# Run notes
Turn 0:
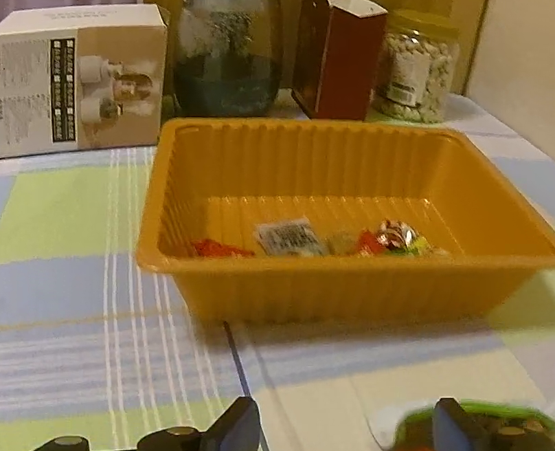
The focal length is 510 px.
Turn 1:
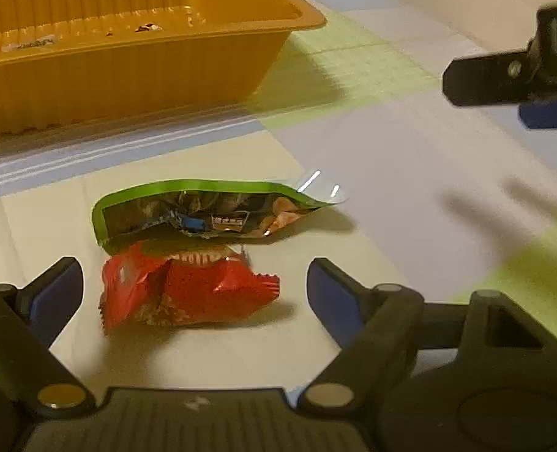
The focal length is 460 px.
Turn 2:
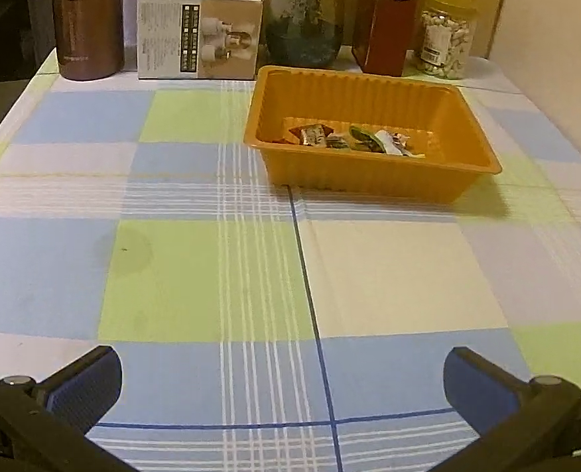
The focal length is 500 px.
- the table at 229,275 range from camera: 0.431 m
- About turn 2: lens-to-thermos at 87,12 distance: 0.630 m
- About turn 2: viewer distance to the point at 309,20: 0.712 m
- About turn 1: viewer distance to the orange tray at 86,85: 0.222 m
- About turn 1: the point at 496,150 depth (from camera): 0.295 m
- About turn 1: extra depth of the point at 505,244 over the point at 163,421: 0.177 m
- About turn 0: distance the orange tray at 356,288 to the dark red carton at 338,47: 0.350 m
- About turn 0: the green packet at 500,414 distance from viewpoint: 0.223 m
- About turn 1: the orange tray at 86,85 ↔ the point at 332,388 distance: 0.214 m
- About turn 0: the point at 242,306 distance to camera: 0.301 m
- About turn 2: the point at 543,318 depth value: 0.415 m
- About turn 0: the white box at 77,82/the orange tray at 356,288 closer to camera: the orange tray
